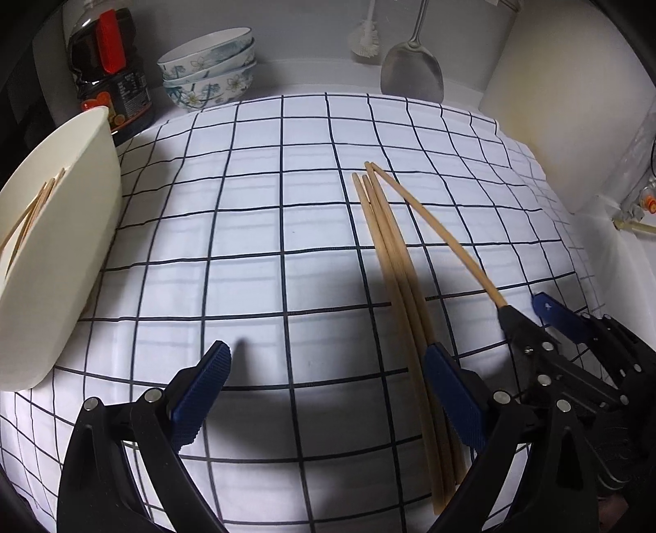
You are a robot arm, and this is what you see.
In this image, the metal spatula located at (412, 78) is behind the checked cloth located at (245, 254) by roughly 8 centimetres.
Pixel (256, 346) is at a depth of 12 centimetres.
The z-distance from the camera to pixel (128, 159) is 19 centimetres.
